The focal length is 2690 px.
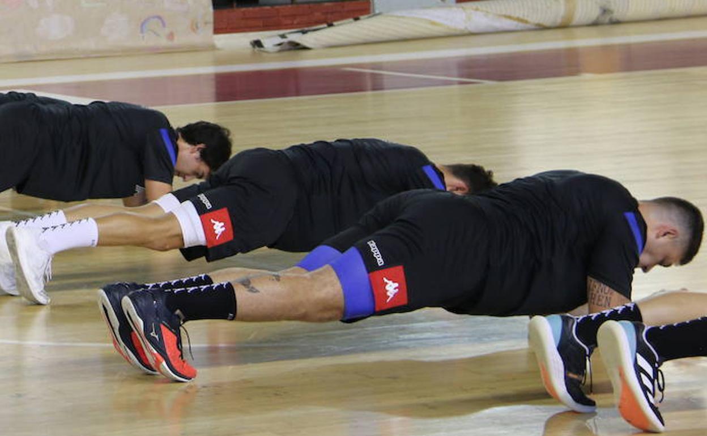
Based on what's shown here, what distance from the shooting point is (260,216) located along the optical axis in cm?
937

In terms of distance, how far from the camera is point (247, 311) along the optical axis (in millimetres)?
7180

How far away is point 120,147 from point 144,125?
142 mm

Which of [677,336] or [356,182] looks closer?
[677,336]

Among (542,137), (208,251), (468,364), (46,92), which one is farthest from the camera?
(46,92)

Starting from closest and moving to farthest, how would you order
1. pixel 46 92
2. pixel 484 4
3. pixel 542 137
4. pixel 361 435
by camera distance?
pixel 361 435, pixel 542 137, pixel 46 92, pixel 484 4

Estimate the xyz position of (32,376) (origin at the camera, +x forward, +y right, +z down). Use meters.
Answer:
(7.67, -0.92, 0.45)

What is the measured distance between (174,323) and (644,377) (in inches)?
56.0

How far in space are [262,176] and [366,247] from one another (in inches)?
84.6

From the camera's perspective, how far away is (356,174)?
9609 millimetres

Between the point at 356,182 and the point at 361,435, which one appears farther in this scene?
the point at 356,182

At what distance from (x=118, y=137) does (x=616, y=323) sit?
524 centimetres

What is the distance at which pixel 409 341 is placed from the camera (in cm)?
827

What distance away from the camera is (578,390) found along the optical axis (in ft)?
21.8

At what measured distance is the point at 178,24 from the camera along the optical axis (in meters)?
31.2

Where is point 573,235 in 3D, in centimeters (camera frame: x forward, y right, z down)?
(753, 62, 5)

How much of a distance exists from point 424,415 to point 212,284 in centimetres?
123

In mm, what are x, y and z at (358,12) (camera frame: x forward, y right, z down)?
(35687, 71, -2725)

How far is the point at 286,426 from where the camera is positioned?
6.53m

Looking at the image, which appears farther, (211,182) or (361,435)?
(211,182)

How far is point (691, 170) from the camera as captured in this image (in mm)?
13523

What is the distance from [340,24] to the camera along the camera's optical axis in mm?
31094

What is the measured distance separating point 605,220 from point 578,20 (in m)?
25.2
